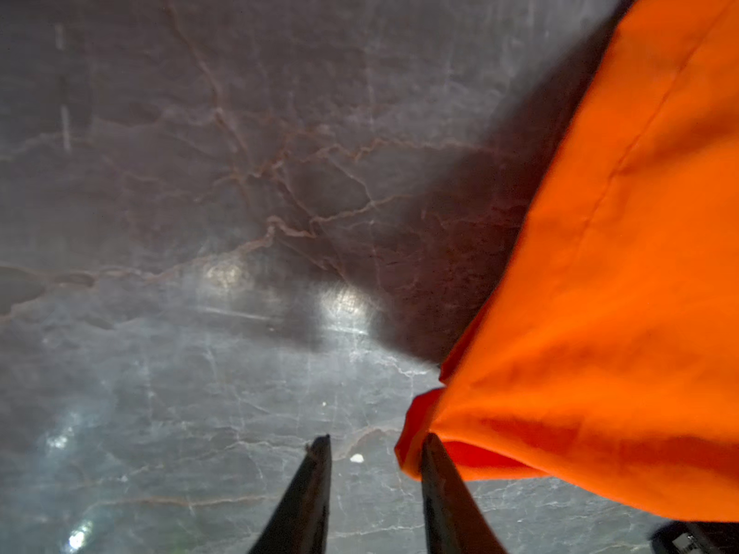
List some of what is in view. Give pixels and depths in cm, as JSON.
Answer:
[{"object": "orange cloth", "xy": [632, 287], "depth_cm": 10.8}]

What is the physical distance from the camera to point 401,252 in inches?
4.05

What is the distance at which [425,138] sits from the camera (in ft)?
0.289

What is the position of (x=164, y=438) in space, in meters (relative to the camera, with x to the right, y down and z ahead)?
(-0.080, 0.059, 0.124)

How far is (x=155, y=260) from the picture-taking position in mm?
93

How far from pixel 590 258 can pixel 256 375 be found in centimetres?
12.4

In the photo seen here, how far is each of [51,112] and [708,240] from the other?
0.194 metres

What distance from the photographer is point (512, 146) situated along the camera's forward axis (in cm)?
9.2

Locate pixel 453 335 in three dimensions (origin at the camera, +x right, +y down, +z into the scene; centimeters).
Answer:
(3.3, 2.1, 12.1)

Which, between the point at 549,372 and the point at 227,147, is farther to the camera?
the point at 549,372

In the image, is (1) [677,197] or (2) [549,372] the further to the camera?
(2) [549,372]

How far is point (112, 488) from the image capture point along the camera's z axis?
133 millimetres

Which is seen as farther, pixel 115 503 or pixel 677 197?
pixel 115 503

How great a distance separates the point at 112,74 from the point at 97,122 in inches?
0.45

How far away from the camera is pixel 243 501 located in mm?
148

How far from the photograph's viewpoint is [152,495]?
13.8 cm

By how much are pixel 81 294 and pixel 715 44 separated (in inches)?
7.51

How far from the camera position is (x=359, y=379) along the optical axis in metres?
0.125
